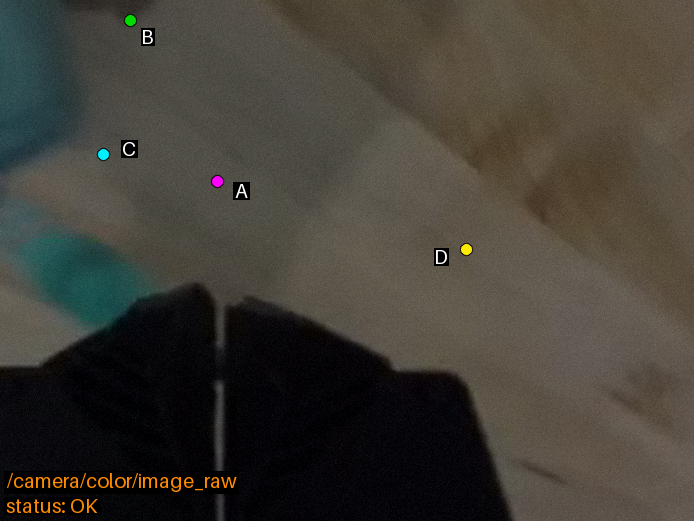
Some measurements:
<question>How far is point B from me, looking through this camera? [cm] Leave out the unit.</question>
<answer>23.8</answer>
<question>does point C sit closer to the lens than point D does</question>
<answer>Yes</answer>
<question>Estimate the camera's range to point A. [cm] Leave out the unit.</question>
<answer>28.7</answer>
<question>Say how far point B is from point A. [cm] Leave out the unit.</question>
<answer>6.5</answer>
